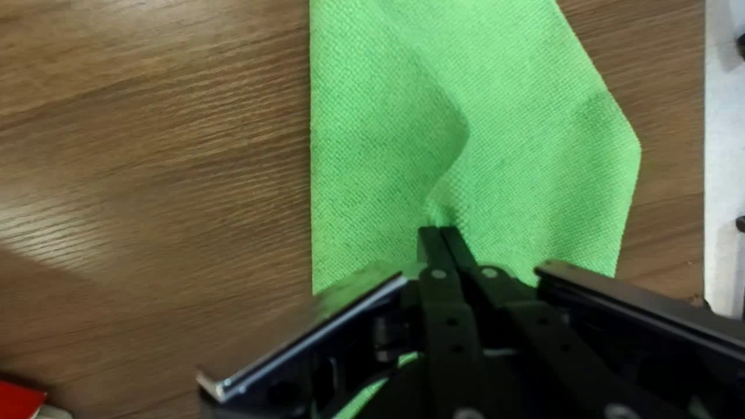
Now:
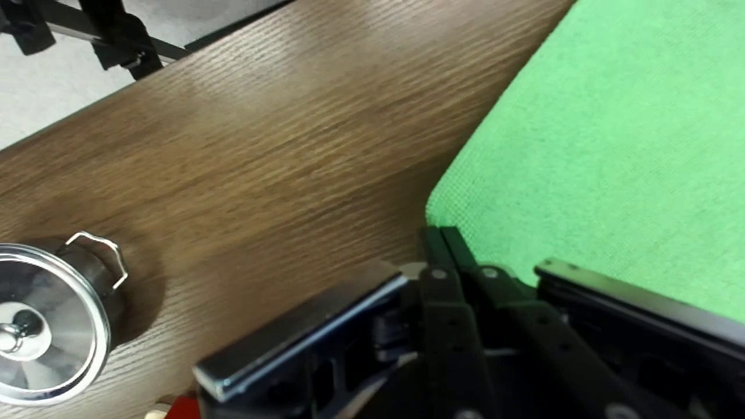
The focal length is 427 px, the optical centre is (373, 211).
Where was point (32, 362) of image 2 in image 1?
out of view
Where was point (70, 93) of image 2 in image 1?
out of view
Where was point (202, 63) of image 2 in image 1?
out of view
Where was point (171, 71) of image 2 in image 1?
out of view
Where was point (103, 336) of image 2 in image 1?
out of view
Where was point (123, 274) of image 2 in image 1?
out of view
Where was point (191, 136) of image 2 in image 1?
out of view
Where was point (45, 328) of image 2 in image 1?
out of view
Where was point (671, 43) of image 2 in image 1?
out of view
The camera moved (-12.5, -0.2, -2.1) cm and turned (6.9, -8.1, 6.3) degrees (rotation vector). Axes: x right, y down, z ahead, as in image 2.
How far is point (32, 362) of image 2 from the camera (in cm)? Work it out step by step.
In image 1: out of view, so can't triangulate
Depth ≈ 25.0 cm
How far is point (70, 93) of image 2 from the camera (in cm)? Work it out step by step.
In image 1: out of view, so can't triangulate
Depth ≈ 91.9 cm
